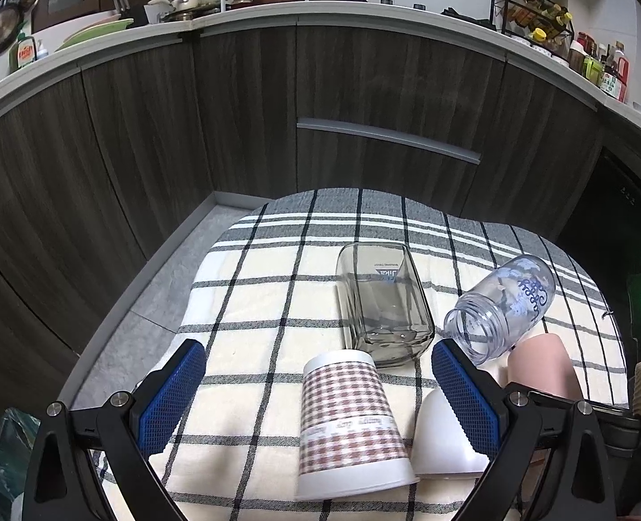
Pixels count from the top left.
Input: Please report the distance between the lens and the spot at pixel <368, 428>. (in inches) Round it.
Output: 5
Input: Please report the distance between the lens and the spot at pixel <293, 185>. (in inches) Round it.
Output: 39
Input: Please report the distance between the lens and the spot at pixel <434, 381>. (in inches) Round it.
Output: 8
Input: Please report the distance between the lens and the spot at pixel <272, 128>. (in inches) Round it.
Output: 33
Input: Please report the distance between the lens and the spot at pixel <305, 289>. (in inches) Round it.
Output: 11
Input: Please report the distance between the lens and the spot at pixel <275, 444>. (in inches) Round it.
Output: 7
